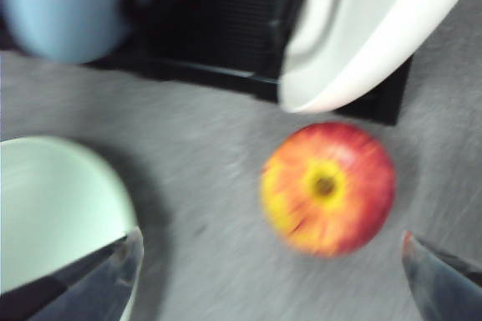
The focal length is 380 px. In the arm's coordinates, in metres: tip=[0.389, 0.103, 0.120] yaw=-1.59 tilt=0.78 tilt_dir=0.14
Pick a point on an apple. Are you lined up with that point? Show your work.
Apple: pixel (327, 186)
Where the gripper would land if lowered straight down: (299, 278)
Error right in the picture ~ 0.019 m
Error up in the picture ~ 0.034 m
Picture right, in the arm's axes = (cos(yaw), sin(yaw)) = (cos(-1.59), sin(-1.59)) = (-0.019, -1.000)
Picture up, in the arm's axes = (-sin(yaw), cos(yaw)) = (1.000, -0.019)
Move = error right * picture right + error up * picture up = 0.019 * (-0.019, -1.000) + 0.034 * (1.000, -0.019) = (0.034, -0.020) m
Goal = tip + move = (0.389, 0.103) + (0.034, -0.020) = (0.423, 0.083) m
Length of the move = sqrt(0.034**2 + (-0.020)**2) = 0.039 m
Lined up (within 0.02 m)? 0.039 >= 0.02, so no
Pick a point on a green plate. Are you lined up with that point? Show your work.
Green plate: pixel (49, 211)
Where the gripper would land if lowered straight down: (299, 278)
Error right in the picture ~ -0.183 m
Error up in the picture ~ 0.048 m
Picture right, in the arm's axes = (cos(yaw), sin(yaw)) = (cos(-1.59), sin(-1.59)) = (-0.019, -1.000)
Picture up, in the arm's axes = (-sin(yaw), cos(yaw)) = (1.000, -0.019)
Move = error right * picture right + error up * picture up = -0.183 * (-0.019, -1.000) + 0.048 * (1.000, -0.019) = (0.051, 0.182) m
Goal = tip + move = (0.389, 0.103) + (0.051, 0.182) = (0.440, 0.285) m
Length of the move = sqrt(0.051**2 + 0.182**2) = 0.189 m
Lined up (within 0.02 m)? 0.189 >= 0.02, so no
